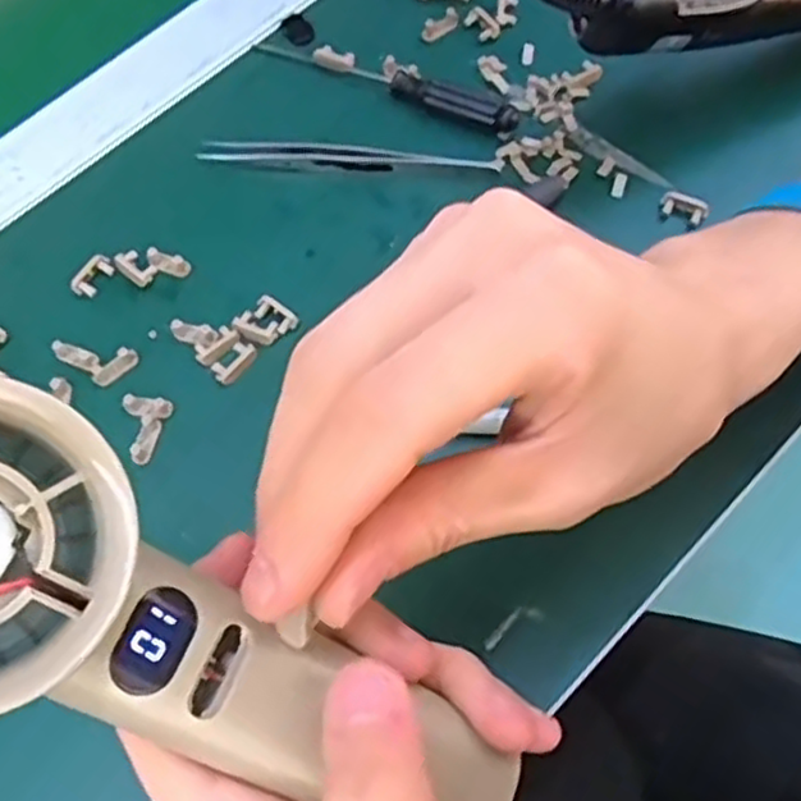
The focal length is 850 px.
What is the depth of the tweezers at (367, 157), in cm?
37.0
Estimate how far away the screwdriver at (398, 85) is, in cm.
38.8
